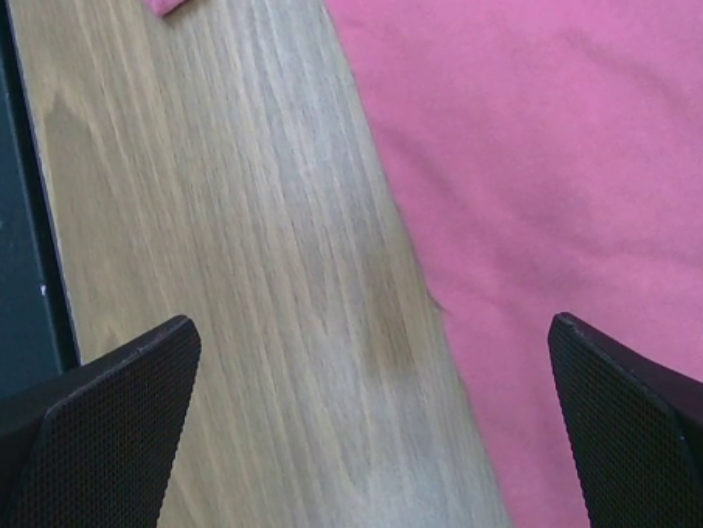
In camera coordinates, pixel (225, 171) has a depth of 25 cm.
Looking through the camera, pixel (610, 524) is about 11 cm away.
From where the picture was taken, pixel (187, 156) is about 26 cm away.
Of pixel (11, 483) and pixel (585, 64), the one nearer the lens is pixel (11, 483).
